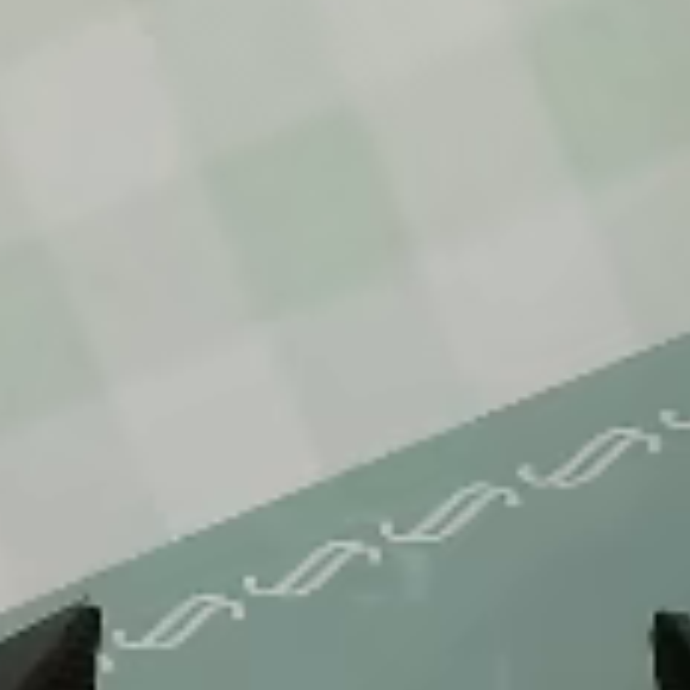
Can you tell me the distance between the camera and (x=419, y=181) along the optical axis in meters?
0.326

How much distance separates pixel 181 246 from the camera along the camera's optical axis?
1.088 ft

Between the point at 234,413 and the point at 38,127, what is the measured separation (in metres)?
0.079

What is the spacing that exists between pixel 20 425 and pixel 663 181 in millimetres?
158

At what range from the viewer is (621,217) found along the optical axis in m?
0.323

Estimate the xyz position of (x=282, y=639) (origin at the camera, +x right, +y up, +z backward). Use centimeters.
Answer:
(-1.5, -6.9, -33.3)

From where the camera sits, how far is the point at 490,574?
1.076 feet

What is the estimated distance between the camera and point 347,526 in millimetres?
331

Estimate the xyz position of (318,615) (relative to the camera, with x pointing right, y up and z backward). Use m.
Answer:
(-0.006, -0.063, -0.332)

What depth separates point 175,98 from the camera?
0.330m

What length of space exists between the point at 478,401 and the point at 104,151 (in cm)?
10.3

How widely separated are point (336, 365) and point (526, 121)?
70 millimetres

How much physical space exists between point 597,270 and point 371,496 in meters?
0.073

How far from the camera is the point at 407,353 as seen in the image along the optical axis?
0.328 metres

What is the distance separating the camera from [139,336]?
0.333 m

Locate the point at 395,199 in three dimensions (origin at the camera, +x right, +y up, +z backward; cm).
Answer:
(1.2, 3.3, -32.7)

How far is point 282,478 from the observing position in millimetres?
332

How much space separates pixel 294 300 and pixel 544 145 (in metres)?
0.066
